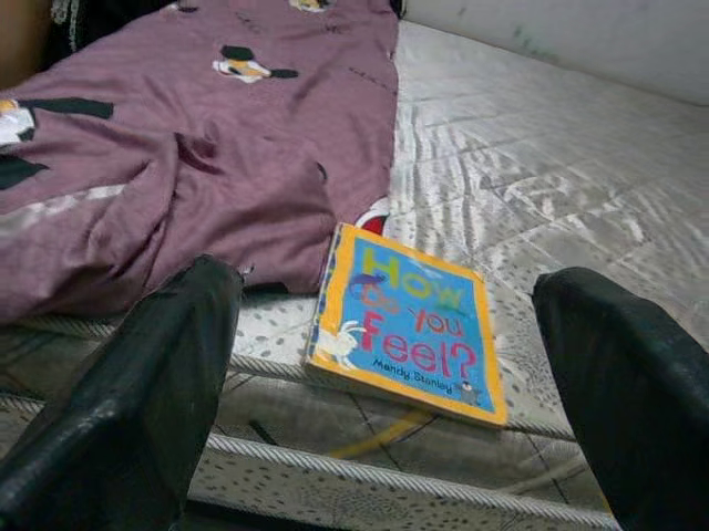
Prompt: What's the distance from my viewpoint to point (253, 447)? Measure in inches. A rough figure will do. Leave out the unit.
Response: 14

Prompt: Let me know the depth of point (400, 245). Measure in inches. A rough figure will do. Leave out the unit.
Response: 19

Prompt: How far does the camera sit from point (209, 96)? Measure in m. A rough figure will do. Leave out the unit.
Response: 0.62

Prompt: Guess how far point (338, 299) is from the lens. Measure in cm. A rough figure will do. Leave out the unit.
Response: 38

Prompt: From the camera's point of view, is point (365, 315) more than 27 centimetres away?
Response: Yes

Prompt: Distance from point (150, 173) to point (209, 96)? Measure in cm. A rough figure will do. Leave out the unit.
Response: 29

